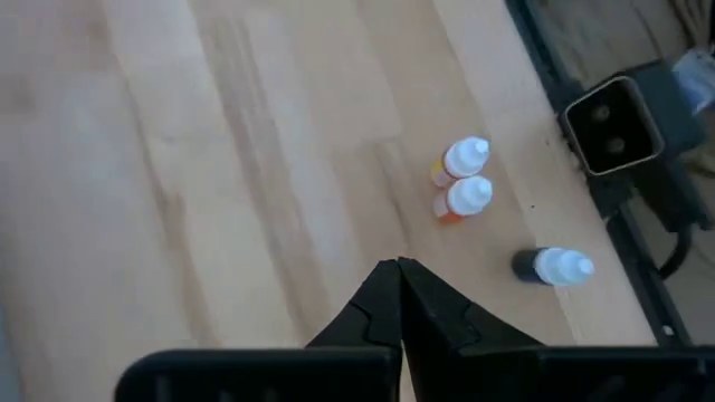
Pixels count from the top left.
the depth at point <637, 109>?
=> approximately 6.5 in
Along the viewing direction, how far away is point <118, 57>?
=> approximately 7.8 in
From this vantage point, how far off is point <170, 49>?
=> approximately 7.9 in
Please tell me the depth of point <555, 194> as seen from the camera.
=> approximately 8.2 in
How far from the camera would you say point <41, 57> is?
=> approximately 7.7 in
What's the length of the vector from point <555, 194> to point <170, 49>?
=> approximately 9.2 in
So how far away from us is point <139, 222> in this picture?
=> approximately 7.3 in
